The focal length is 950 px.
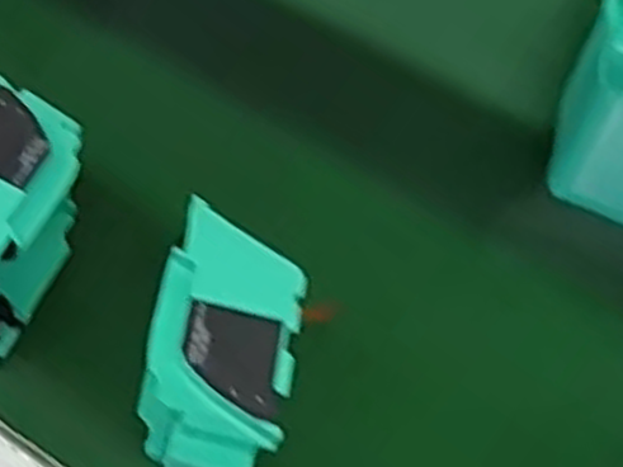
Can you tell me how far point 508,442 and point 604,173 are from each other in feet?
0.363

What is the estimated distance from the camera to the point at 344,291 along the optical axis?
40.6 centimetres

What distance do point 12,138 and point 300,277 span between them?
4.10 inches

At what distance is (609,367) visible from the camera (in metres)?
0.409

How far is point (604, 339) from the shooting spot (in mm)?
414

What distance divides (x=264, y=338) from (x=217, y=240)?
0.034 metres

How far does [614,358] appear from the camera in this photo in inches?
16.20

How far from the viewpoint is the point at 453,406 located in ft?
1.296

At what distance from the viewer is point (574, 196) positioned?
0.406 metres

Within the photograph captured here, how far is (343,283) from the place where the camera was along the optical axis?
1.338 ft

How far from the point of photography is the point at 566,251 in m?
0.428

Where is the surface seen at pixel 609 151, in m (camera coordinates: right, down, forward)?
(0.112, -0.034, 0.403)

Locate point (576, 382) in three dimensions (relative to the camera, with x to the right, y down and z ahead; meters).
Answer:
(0.097, 0.055, 0.403)

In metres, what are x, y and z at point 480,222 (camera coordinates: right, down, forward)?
(0.067, -0.006, 0.427)

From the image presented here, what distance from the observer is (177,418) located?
11.21 inches
